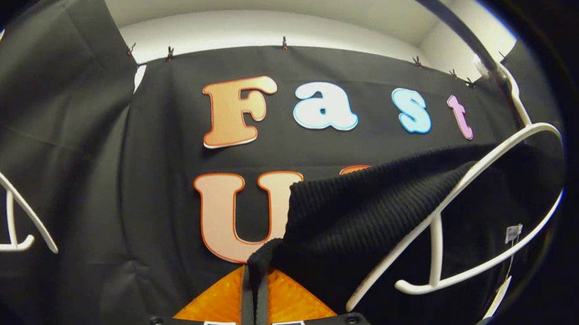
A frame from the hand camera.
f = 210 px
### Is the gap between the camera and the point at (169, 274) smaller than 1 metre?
yes

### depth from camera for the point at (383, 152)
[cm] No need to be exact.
around 65 centimetres

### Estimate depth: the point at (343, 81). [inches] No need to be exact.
around 30 inches

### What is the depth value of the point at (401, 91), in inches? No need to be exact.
around 29 inches

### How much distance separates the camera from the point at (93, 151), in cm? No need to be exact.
around 44 centimetres

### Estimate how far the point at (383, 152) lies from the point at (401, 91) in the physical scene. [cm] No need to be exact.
around 36 centimetres

